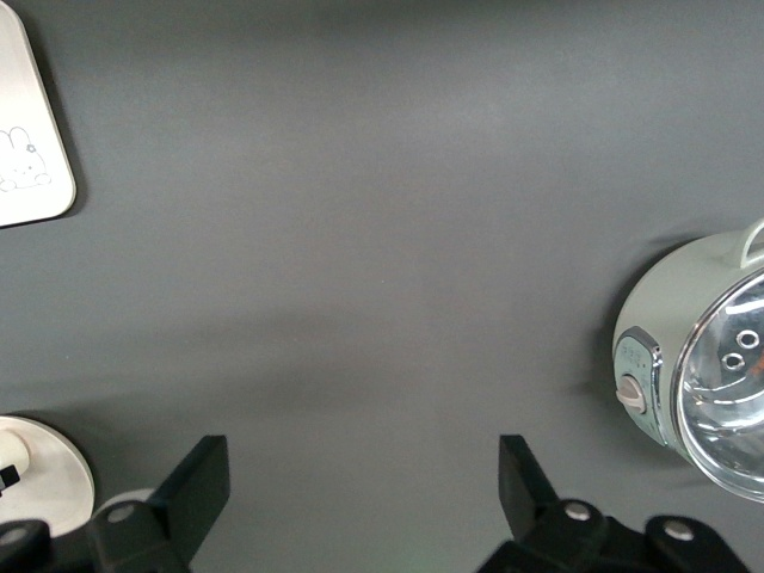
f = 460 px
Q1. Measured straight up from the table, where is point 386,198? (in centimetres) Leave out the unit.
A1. 0.0

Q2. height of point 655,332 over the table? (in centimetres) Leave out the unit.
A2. 9.3

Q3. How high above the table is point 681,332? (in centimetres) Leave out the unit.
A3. 12.0

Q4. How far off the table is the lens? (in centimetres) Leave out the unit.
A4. 51.1

